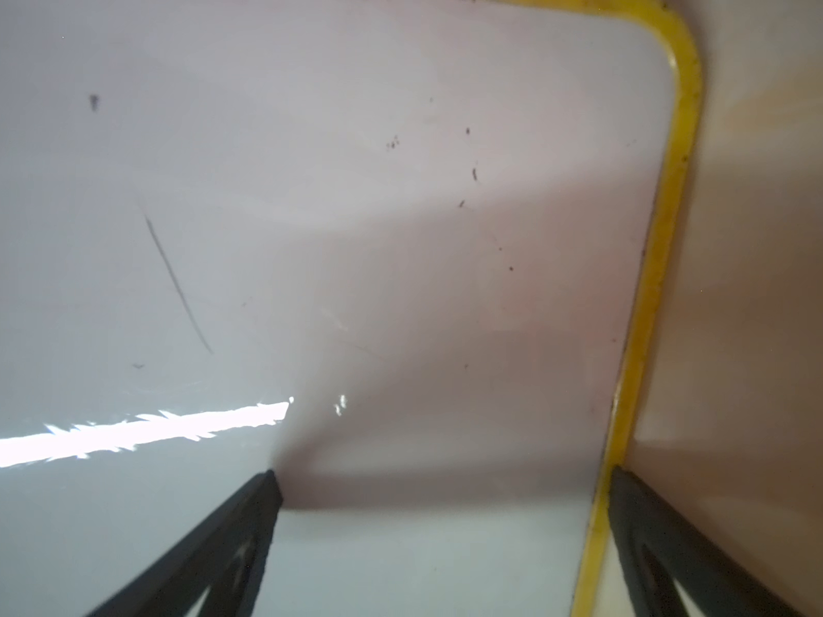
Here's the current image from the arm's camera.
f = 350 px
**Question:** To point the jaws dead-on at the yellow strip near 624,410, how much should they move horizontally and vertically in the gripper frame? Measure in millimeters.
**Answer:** 52 mm right / 20 mm up.

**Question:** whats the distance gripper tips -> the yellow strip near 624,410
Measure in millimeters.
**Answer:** 57 mm.

